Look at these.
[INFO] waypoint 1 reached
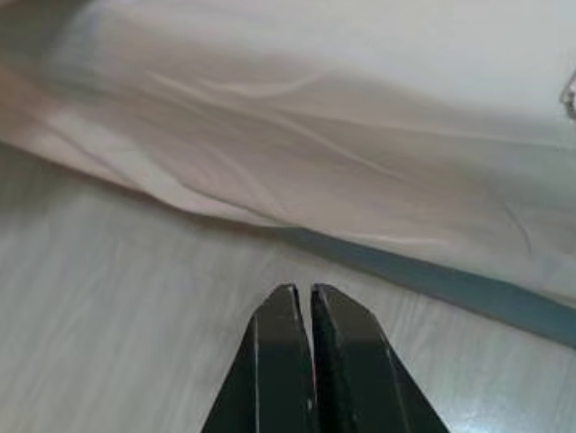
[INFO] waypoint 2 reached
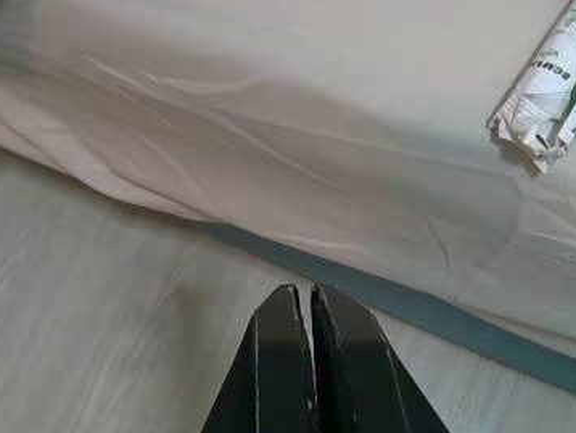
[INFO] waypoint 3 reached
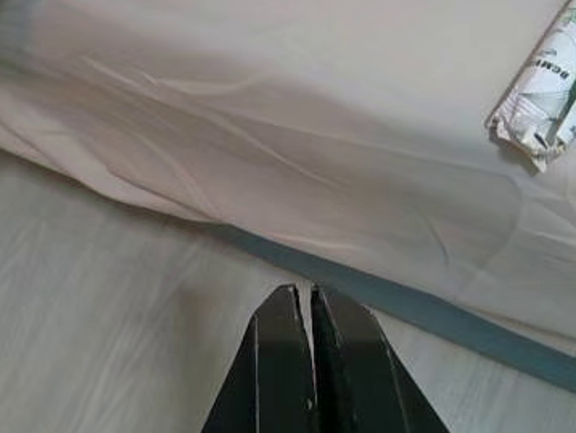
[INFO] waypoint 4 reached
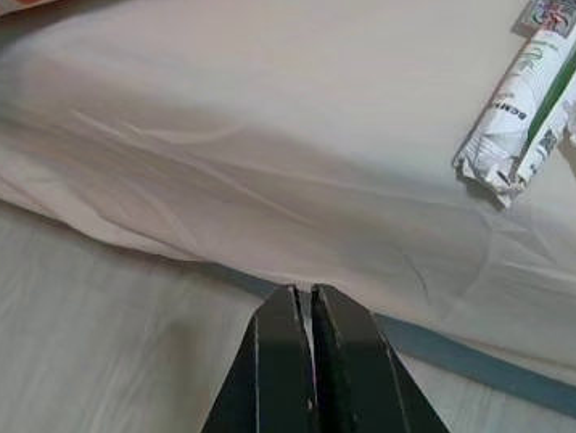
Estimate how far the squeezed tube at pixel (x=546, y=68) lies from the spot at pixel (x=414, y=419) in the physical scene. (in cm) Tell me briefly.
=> Best guess: 27.2cm.
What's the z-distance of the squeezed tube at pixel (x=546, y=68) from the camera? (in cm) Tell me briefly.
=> Around 30.9cm.
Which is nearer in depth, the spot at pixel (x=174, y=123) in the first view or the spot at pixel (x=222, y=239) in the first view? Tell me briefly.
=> the spot at pixel (x=174, y=123) in the first view
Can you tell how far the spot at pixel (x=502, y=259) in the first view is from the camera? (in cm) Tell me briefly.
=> Somewhere near 38.4cm.
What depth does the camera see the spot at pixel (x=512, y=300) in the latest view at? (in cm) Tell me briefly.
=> That's 36.1cm.
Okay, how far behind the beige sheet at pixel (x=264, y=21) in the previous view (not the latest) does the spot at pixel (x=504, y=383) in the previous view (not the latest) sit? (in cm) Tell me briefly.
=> Close to 37.7cm.
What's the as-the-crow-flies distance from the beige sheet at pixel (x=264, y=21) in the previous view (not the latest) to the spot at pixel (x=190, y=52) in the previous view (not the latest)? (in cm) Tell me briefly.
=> Just about 4.2cm.
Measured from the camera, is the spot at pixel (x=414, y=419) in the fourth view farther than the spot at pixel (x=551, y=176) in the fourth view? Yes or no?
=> No.
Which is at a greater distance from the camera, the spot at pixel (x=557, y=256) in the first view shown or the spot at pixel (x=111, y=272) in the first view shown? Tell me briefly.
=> I'd go with the spot at pixel (x=111, y=272) in the first view shown.
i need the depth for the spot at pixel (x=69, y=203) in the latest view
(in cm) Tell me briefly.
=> Roughly 51.4cm.
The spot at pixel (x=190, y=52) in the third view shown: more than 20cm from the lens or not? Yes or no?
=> Yes.
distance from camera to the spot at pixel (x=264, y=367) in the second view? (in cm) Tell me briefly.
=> The camera is 8.0cm from the spot at pixel (x=264, y=367) in the second view.
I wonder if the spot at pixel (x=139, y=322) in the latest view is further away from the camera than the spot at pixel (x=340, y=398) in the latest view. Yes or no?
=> Yes.
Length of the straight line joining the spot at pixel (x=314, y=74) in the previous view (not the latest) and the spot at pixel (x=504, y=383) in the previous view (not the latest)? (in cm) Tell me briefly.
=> roughly 50.0cm
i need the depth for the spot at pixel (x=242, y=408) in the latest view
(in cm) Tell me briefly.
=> It's about 7.7cm away.
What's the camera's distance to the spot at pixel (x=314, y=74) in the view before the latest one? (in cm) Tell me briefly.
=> Depth: 30.5cm.
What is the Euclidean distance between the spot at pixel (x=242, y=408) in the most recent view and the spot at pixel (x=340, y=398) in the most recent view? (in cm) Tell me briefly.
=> Approximately 1.2cm.
